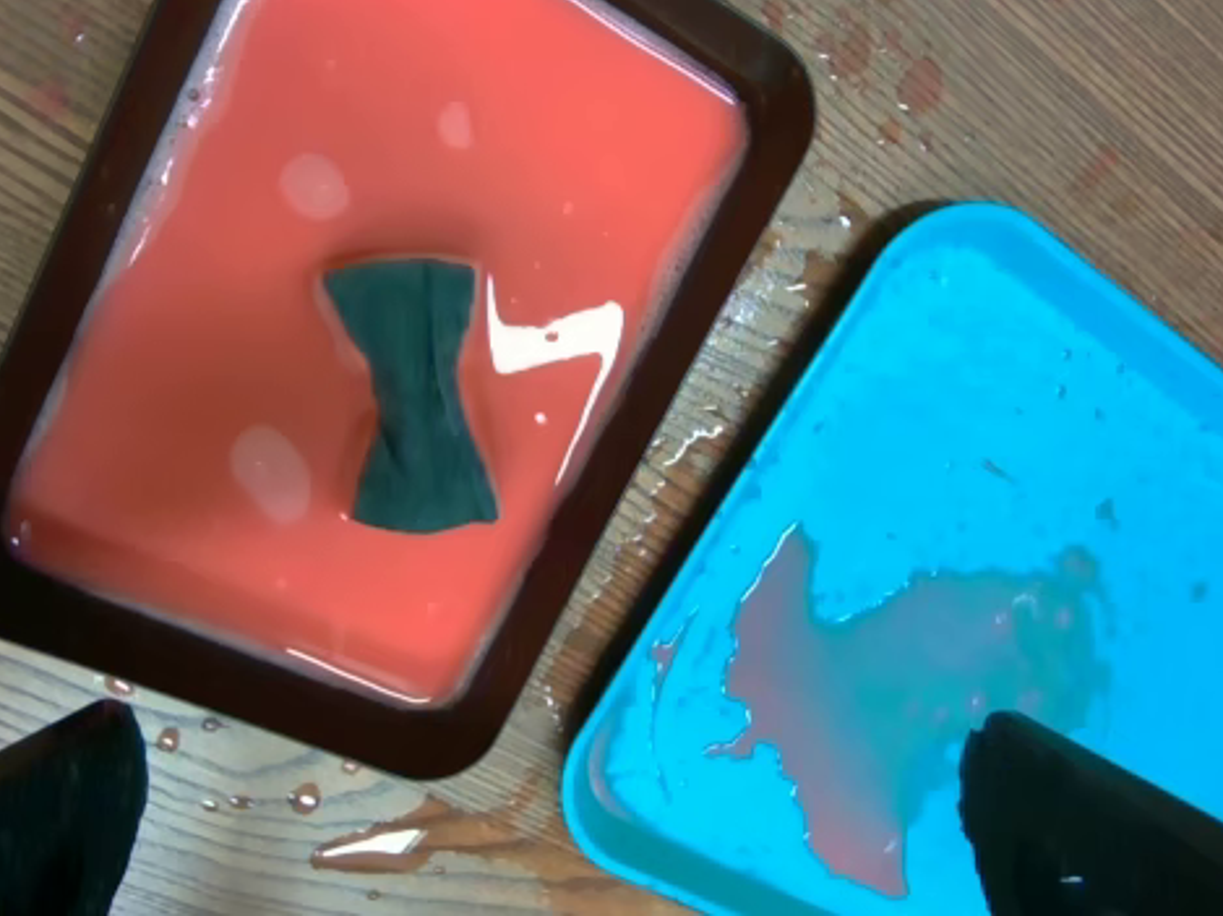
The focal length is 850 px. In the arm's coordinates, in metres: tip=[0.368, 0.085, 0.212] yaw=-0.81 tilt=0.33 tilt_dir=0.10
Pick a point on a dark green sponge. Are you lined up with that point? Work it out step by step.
Dark green sponge: pixel (415, 392)
Going straight down, the gripper lands at: (433, 440)
Error right in the image ≈ -0.006 m
Error up in the image ≈ 0.015 m
Image right, in the arm's axes = (cos(yaw), sin(yaw)) = (cos(-0.81), sin(-0.81)) = (0.689, -0.724)
Image up, in the arm's axes = (-sin(yaw), cos(yaw)) = (0.724, 0.689)
Move = error right × image right + error up × image up = -0.006 × (0.689, -0.724) + 0.015 × (0.724, 0.689) = (0.007, 0.015) m
Target = tip + move = (0.368, 0.085) + (0.007, 0.015) = (0.375, 0.100) m
Length of the move = √(0.007² + 0.015²) = 0.017 m
Lined up (within 0.02 m)? 0.017 < 0.02, so yes
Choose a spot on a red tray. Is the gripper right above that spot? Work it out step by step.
Red tray: pixel (29, 369)
Going straight down, the gripper lands at: (433, 440)
Error right in the image ≈ -0.121 m
Error up in the image ≈ 0.024 m
Image right, in the arm's axes = (cos(yaw), sin(yaw)) = (cos(-0.81), sin(-0.81)) = (0.689, -0.724)
Image up, in the arm's axes = (-sin(yaw), cos(yaw)) = (0.724, 0.689)
Move = error right × image right + error up × image up = -0.121 × (0.689, -0.724) + 0.024 × (0.724, 0.689) = (-0.066, 0.104) m
Target = tip + move = (0.368, 0.085) + (-0.066, 0.104) = (0.302, 0.189) m
Length of the move = √((-0.066)² + 0.104²) = 0.123 m
Lined up (within 0.02 m)? 0.123 ≥ 0.02, so no
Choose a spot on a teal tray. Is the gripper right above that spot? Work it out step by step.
Teal tray: pixel (1179, 369)
Going straight down, the gripper lands at: (433, 440)
Error right in the image ≈ 0.306 m
Error up in the image ≈ 0.018 m
Image right, in the arm's axes = (cos(yaw), sin(yaw)) = (cos(-0.81), sin(-0.81)) = (0.689, -0.724)
Image up, in the arm's axes = (-sin(yaw), cos(yaw)) = (0.724, 0.689)
Move = error right × image right + error up × image up = 0.306 × (0.689, -0.724) + 0.018 × (0.724, 0.689) = (0.224, -0.209) m
Target = tip + move = (0.368, 0.085) + (0.224, -0.209) = (0.592, -0.124) m
Length of the move = √(0.224² + (-0.209)²) = 0.306 m
Lined up (within 0.02 m)? 0.306 ≥ 0.02, so no
